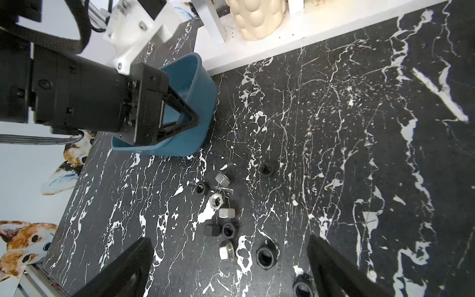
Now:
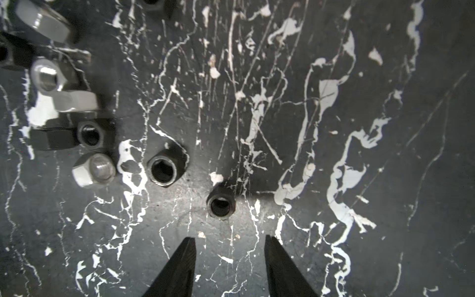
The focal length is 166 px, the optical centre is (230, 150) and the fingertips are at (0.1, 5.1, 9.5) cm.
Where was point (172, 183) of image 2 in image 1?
[270, 267]
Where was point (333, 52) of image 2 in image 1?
[367, 196]
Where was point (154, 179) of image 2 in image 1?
[260, 262]
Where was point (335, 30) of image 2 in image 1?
[365, 185]
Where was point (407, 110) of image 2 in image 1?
[443, 237]
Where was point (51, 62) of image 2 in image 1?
[219, 194]
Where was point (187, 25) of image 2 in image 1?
[280, 180]
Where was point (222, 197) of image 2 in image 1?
[304, 285]
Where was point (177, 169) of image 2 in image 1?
[273, 258]
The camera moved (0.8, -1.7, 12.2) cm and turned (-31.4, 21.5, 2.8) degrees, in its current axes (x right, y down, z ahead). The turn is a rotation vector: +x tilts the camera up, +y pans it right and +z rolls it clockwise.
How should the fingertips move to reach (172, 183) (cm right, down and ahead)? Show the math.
In image 1: (270, 267)
Lens distortion: small
With the camera's turn undone = (270, 267) rotated by (31.4, -21.5, -2.8) degrees = (206, 159)
Shift in x = 206 - 172 = 34 px
Pixels from centre = 206 - 230 = -24 px
Depth = (focal length × move right - pixels from centre × move ahead) / shift = (166 × 0.8 - (-24) × 12.2) / 34 = (132.8 - (-292.8)) / 34 = 425.6 / 34 = 12.5 cm
Right of the camera ≈ -4.4 cm
Down from the camera ≈ 2.3 cm
From the fingertips = (right, down, depth) - fingertips = (-4.4, 2.3, 12.5) - (0.1, 5.1, 9.5) = (-4.5, -2.8, 3.0) cm
If I closed now, would that point be between the fingertips? no
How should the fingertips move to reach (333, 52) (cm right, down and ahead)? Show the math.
In image 1: (367, 196)
Lens distortion: small
With the camera's turn undone = (367, 196) rotated by (31.4, -21.5, -2.8) degrees = (284, 97)
Shift in x = 284 - 333 = -49 px
Pixels from centre = 284 - 230 = 54 px
Depth = (focal length × move right - pixels from centre × move ahead) / shift = (166 × 0.8 - 54 × 12.2) / (-49) = (132.8 - 658.8) / (-49) = -526 / (-49) = 10.7 cm
Right of the camera ≈ 6.6 cm
Down from the camera ≈ -5.9 cm
From the fingertips = (right, down, depth) - fingertips = (6.6, -5.9, 10.7) - (0.1, 5.1, 9.5) = (6.5, -11.0, 1.2) cm
If I closed now, would that point be between the fingertips? no
